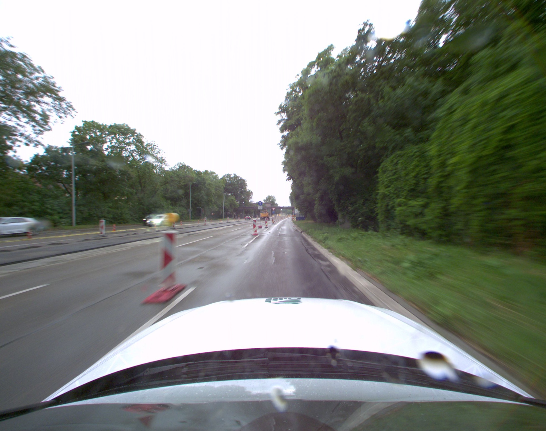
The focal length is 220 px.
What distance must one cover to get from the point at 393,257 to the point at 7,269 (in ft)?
36.8

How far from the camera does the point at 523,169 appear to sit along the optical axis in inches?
163

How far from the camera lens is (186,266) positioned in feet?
14.8

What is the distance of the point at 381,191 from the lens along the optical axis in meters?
10.6

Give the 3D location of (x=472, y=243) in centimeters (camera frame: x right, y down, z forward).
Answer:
(525, 73, 554)

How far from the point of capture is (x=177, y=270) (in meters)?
4.55

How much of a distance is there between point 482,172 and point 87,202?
3753 cm

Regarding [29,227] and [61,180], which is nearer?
[29,227]

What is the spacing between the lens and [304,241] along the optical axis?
41.0 ft

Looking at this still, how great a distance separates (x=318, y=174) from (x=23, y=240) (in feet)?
67.5

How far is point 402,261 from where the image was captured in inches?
194

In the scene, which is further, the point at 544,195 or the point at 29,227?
the point at 29,227

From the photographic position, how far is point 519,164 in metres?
4.33

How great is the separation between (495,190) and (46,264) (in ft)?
43.2

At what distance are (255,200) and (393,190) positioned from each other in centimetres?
1976

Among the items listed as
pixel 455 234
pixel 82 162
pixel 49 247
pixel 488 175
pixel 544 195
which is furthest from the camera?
pixel 82 162

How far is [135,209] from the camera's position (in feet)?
125

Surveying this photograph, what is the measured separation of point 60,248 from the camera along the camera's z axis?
10.7 metres

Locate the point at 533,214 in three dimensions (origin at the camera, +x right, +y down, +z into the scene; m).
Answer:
(5.07, -0.01, 4.05)

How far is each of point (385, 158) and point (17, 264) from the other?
1558 centimetres

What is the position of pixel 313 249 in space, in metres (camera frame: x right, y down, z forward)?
(1.83, 1.50, 9.54)

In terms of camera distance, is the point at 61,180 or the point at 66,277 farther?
the point at 61,180

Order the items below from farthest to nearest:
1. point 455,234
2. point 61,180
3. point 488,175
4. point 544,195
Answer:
1. point 61,180
2. point 455,234
3. point 488,175
4. point 544,195
